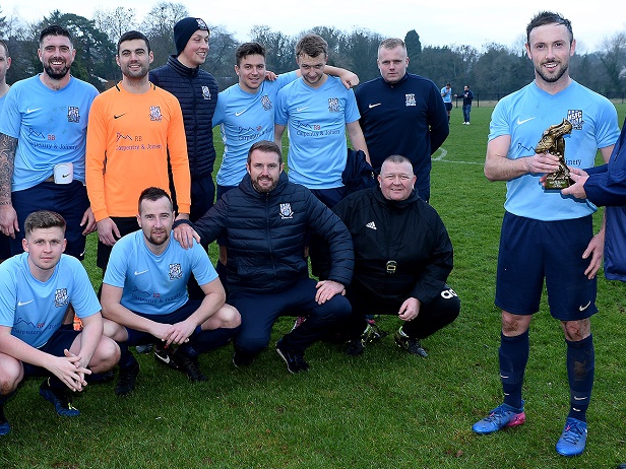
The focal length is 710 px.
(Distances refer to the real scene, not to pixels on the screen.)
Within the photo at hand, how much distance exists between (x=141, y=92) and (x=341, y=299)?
2.24 m

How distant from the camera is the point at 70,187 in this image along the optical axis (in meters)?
5.65

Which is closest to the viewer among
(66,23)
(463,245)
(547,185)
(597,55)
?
(547,185)

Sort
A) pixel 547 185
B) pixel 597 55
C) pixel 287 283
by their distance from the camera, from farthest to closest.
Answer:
1. pixel 597 55
2. pixel 287 283
3. pixel 547 185

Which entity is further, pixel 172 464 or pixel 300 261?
pixel 300 261

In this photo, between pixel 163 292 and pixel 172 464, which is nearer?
pixel 172 464

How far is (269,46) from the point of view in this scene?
62.5 m

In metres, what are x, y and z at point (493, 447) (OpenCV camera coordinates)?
(1.09, 1.30, 4.41)

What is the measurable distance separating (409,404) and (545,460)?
102cm

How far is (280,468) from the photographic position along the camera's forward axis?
408cm

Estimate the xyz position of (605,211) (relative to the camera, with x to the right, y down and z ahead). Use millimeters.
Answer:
(1519, -117, 3881)

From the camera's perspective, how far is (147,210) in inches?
195

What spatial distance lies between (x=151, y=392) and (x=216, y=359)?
0.81 meters

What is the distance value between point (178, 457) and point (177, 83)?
3143 millimetres

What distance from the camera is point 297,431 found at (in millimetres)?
4542

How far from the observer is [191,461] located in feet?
13.6

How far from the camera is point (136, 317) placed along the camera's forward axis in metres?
5.05

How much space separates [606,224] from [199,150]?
133 inches

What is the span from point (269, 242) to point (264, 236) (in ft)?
0.21

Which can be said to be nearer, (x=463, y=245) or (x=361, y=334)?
(x=361, y=334)

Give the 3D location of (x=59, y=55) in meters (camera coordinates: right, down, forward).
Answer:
(-1.97, -1.39, 5.43)

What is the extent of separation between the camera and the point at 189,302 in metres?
5.52

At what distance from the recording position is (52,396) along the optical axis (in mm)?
4903
